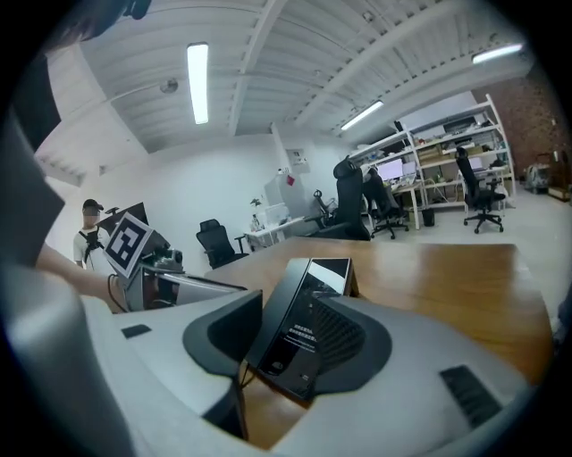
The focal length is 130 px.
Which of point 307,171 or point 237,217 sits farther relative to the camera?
point 307,171

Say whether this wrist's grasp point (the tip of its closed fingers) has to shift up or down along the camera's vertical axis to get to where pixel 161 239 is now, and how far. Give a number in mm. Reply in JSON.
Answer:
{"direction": "up", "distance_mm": 31}

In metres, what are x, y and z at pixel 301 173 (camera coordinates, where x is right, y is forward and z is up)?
(0.329, 2.845, 1.141)

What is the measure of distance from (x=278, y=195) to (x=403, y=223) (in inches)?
98.90

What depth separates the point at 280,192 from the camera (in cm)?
218.8

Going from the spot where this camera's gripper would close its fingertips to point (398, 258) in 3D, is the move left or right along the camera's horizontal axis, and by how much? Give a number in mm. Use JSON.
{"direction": "right", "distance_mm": 295}

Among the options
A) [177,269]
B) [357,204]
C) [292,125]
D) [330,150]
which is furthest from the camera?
[330,150]

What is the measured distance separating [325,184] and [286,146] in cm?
128.6

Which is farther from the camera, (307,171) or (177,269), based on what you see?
(307,171)

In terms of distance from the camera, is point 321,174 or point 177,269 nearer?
point 177,269

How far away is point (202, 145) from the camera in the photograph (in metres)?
2.159

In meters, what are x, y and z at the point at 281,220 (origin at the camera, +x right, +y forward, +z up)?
(-0.071, 1.679, 0.055)

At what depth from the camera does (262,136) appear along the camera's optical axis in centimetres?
270.0

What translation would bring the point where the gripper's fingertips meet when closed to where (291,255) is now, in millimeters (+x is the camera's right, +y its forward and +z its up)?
(29, 463, -78)

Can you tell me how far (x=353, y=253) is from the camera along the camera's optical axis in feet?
1.332

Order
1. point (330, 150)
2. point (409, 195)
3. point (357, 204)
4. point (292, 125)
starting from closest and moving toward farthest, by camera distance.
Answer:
point (357, 204) → point (409, 195) → point (292, 125) → point (330, 150)

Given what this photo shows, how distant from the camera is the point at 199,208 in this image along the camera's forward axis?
7.095ft

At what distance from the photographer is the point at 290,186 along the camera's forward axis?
227.0 cm

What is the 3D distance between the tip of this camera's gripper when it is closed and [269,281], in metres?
0.328

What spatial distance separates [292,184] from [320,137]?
2.150 metres

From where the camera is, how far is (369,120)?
2803mm

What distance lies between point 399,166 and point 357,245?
2.885 metres

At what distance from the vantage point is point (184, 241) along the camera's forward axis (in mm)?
2034

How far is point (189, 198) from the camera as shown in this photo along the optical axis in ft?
6.818

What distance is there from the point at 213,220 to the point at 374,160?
3989mm

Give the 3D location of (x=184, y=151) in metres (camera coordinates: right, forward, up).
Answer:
(-1.948, 2.011, 1.414)

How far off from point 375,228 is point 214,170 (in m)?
3.274
